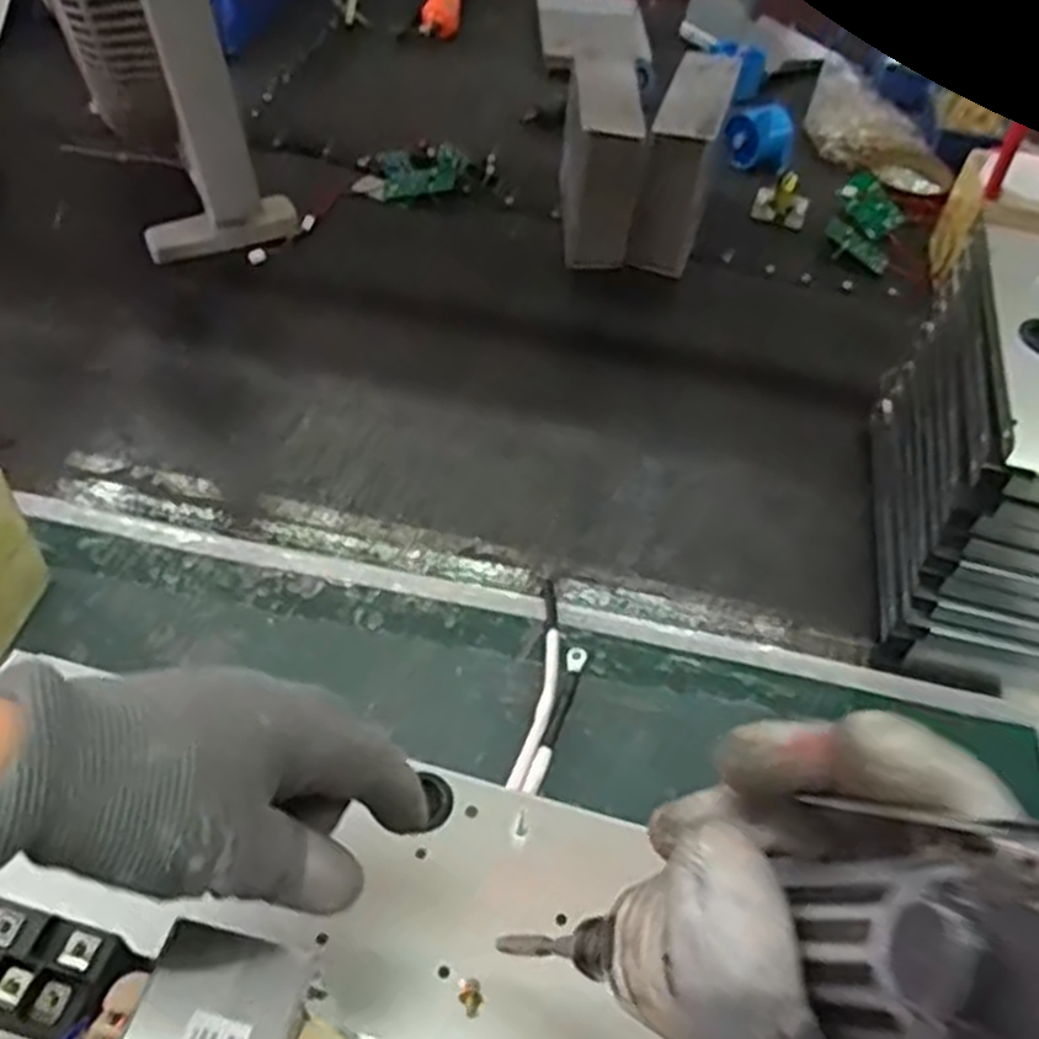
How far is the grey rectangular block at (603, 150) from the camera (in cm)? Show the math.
Opposite edges: (613, 60), (591, 270)
Actual size ≈ 21.3 cm
Size in pixels = √((613 − 591)² + (270 − 60)²) = 211 px
Focal length ≈ 950 px
Distance = focal length × actual size ÷ size in pixels = 950 × 21.3 ÷ 211 = 95.9 cm
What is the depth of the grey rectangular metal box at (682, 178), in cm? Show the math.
Opposite edges: (707, 54), (655, 273)
Actual size ≈ 23.0 cm
Size in pixels = √((707 − 655)² + (273 − 54)²) = 225 px
Distance = focal length × actual size ÷ size in pixels = 950 × 23.0 ÷ 225 = 97.1 cm
